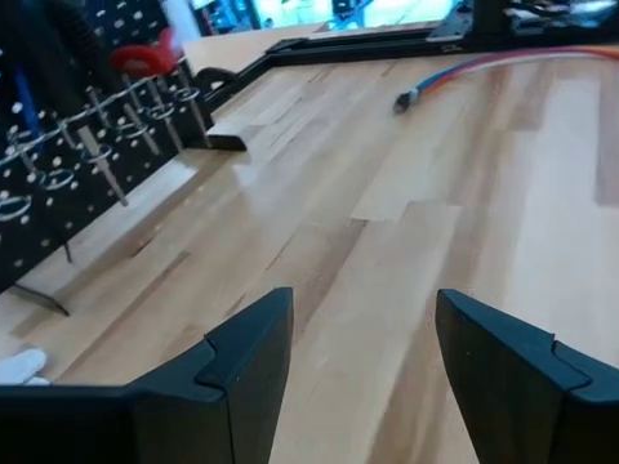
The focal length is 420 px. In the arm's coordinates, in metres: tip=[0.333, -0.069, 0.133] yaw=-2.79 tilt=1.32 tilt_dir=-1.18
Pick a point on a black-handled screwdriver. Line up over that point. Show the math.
Black-handled screwdriver: at (34, 31)
Spot straight below the gripper: below the picture
Gap right in the picture ≈ -0.204 m
Gap up in the picture ≈ 0.237 m
Picture right, in the arm's axes = (cos(yaw), sin(yaw)) = (cos(-2.79), sin(-2.79)) = (-0.939, -0.344)
Picture up, in the arm's axes = (-sin(yaw), cos(yaw)) = (0.344, -0.939)
Move = gap right × picture right + gap up × picture up = -0.204 × (-0.939, -0.344) + 0.237 × (0.344, -0.939) = (0.273, -0.152) m
New position = tip + move = (0.333, -0.069) + (0.273, -0.152) = (0.606, -0.221) m
Length of the move = √(0.273² + (-0.152)²) = 0.312 m
Lined up before moving (within 0.02 m)? 0.312 ≥ 0.02, so no
